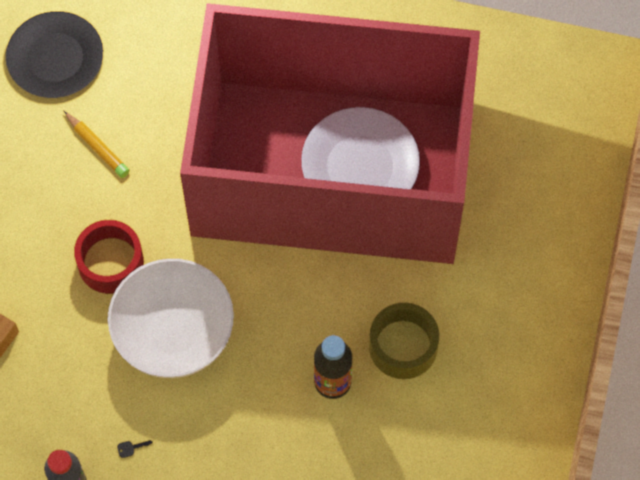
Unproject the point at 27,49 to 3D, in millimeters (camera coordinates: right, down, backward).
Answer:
(-436, -284, -2895)

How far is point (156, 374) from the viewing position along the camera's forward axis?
264.5cm

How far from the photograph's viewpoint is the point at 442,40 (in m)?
2.678

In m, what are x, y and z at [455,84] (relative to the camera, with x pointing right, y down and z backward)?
(0.195, -0.224, -2.795)

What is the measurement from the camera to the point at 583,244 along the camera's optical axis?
9.124 feet

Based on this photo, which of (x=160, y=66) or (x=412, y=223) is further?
(x=160, y=66)

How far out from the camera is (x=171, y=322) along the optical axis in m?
2.732

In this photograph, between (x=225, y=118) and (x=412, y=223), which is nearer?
(x=412, y=223)

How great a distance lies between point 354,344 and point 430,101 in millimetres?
391

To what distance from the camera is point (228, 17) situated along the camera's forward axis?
2687 mm

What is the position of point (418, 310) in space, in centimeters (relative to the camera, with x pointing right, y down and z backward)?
(13.7, 9.8, -269.2)

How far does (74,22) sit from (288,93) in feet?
1.118

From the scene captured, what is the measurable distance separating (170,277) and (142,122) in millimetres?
262

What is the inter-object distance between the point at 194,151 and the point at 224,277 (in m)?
0.226

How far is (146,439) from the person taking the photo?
2672mm

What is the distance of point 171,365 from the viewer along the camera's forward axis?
270.1 cm

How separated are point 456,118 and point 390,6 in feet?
0.693

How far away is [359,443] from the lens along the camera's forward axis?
8.757 feet

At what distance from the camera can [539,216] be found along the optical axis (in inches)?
110.14

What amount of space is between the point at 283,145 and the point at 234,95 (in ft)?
0.359

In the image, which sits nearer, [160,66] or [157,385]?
[157,385]
